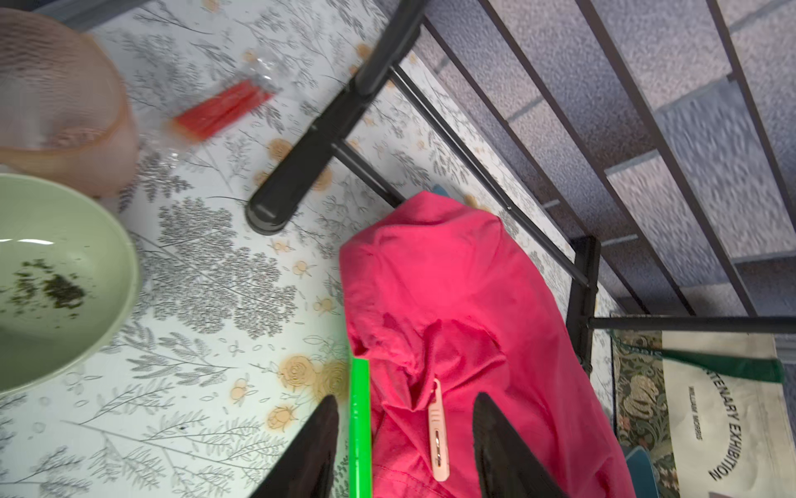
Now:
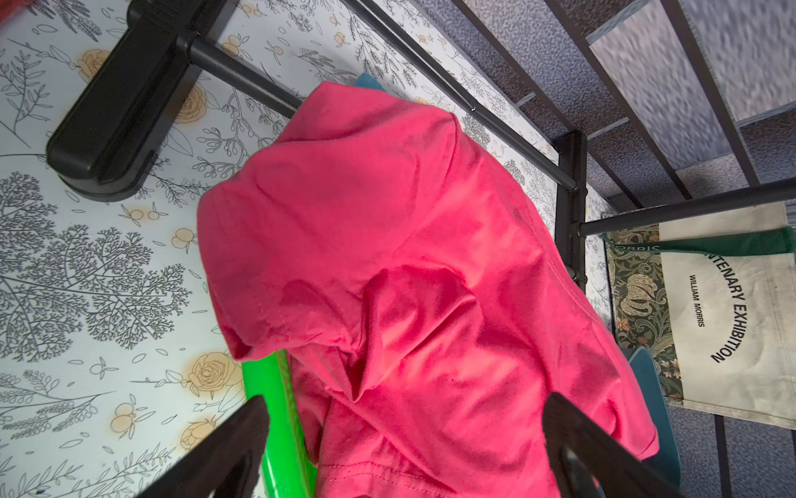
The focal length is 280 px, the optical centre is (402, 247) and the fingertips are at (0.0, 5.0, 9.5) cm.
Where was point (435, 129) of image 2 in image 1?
[487, 226]
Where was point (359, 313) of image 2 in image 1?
[421, 347]
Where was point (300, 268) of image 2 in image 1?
[390, 306]
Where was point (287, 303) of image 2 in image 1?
[386, 327]
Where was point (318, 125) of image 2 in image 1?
[417, 216]
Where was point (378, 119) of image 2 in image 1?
[452, 216]
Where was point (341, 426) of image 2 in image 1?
[389, 438]
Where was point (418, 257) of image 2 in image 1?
[465, 316]
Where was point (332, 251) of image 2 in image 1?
[409, 299]
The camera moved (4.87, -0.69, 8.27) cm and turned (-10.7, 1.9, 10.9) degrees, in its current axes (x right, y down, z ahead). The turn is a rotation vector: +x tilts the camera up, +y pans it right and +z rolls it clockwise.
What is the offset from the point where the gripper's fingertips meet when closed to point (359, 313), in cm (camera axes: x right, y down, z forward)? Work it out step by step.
Match in image 1: (421, 347)
Lens distortion: small
With the camera's turn undone = (421, 347) rotated by (10.7, -1.9, -10.9) degrees = (424, 287)
Disparity in x = 424 - 359 = 65 px
Pixels from centre = 424 - 402 = 22 px
Depth = (focal length * move right - pixels from centre * move ahead) / disparity = (280 * 4.87 - 22 * 8.27) / 65 = (1363.6 - 181.94) / 65 = 1181.66 / 65 = 18.2 cm
Right of the camera ≈ -2.8 cm
Down from the camera ≈ 4.0 cm
From the fingertips = (right, down, depth) - fingertips = (-2.8, 4.0, 18.2) - (0.0, 5.0, 9.5) = (-2.8, -1.0, 8.7) cm
Between the fingers? no
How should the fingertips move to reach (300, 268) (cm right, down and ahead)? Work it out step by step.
Match in image 1: (390, 306)
Lens distortion: small
With the camera's turn undone = (390, 306) rotated by (10.7, -1.9, -10.9) degrees = (387, 255)
Disparity in x = 387 - 300 = 87 px
Pixels from centre = 387 - 402 = -15 px
Depth = (focal length * move right - pixels from centre * move ahead) / disparity = (280 * 4.87 - (-15) * 8.27) / 87 = (1363.6 - (-124.05)) / 87 = 1487.65 / 87 = 17.1 cm
Right of the camera = (x - centre x) * depth / focal length = (300 - 402) * 17.1 / 280 = -6.2 cm
Down from the camera = (y - centre y) * depth / focal length = (268 - 247) * 17.1 / 280 = 1.3 cm
From the fingertips = (right, down, depth) - fingertips = (-6.2, 1.3, 17.1) - (0.0, 5.0, 9.5) = (-6.2, -3.7, 7.6) cm
Between the fingers? no
